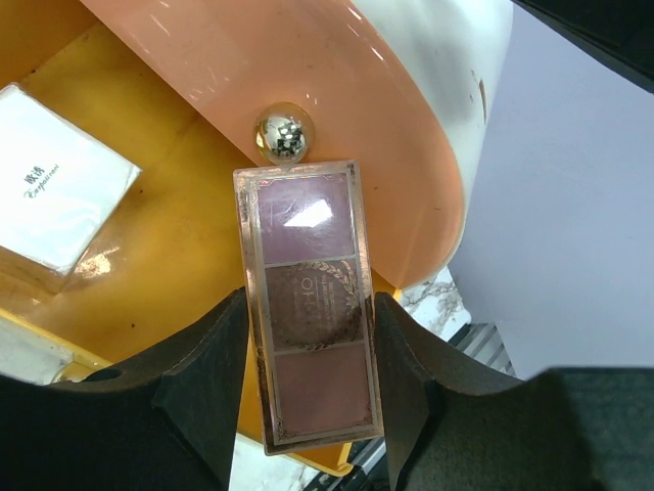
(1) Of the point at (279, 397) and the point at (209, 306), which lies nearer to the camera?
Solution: the point at (279, 397)
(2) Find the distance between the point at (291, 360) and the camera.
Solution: about 14.6 cm
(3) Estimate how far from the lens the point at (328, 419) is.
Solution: about 14.6 cm
